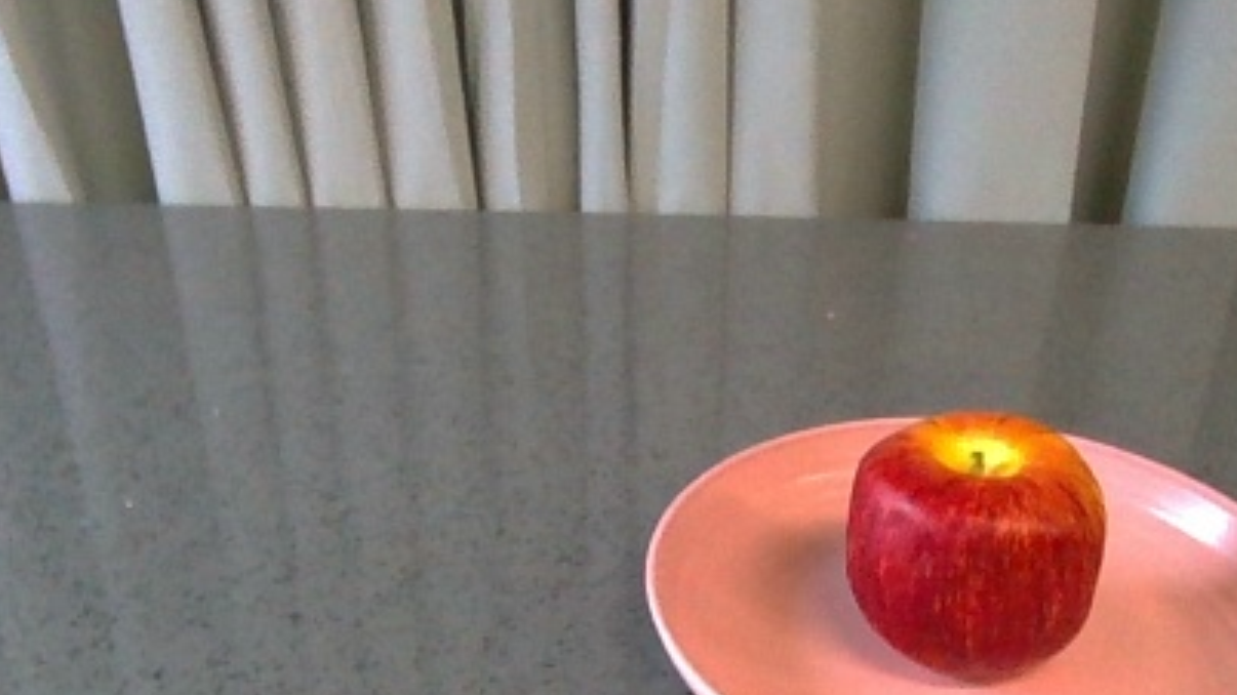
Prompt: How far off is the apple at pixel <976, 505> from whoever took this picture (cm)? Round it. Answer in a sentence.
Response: The distance between the lens and the apple at pixel <976, 505> is 31 centimeters.

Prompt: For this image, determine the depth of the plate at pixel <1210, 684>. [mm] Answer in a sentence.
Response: The plate at pixel <1210, 684> lies at roughly 335 millimeters from the camera.

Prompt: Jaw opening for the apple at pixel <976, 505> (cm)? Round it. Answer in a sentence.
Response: The true width of the apple at pixel <976, 505> is 7 centimeters.

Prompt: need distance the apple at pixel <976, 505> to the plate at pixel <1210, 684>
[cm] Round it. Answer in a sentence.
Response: In the real scene, the apple at pixel <976, 505> and the plate at pixel <1210, 684> are separated by 9 centimeters, point to point.

